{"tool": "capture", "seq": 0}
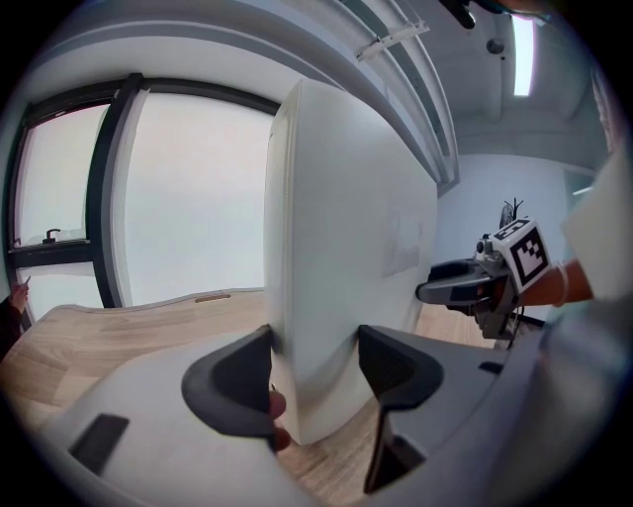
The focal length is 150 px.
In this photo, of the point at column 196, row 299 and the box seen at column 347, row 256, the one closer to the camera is the box seen at column 347, row 256.
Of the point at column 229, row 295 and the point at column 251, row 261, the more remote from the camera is the point at column 251, row 261.
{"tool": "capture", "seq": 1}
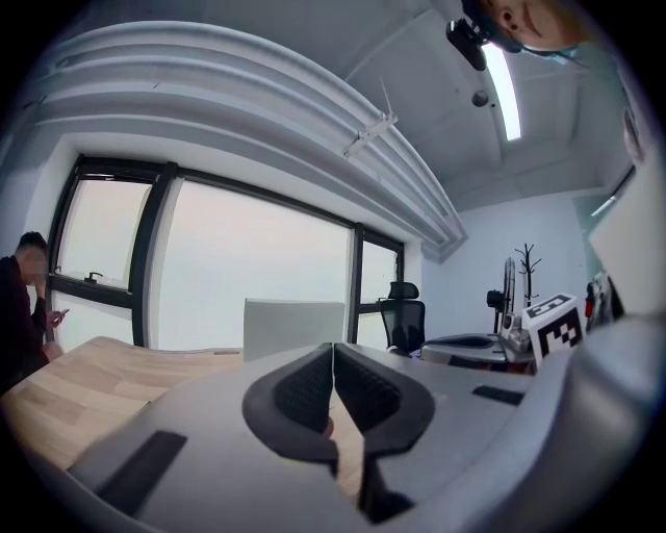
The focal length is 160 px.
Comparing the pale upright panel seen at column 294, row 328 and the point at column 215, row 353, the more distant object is the point at column 215, row 353.
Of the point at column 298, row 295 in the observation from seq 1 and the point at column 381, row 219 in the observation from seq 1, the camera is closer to the point at column 298, row 295 in the observation from seq 1.
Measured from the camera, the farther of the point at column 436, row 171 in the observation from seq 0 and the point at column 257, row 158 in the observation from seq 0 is the point at column 436, row 171 in the observation from seq 0.
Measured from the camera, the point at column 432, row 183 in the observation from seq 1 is 46.2 inches away.
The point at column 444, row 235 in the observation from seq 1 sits 91.0 inches from the camera.
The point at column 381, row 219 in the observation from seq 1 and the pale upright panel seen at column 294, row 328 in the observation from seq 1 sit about 57.5 inches from each other.
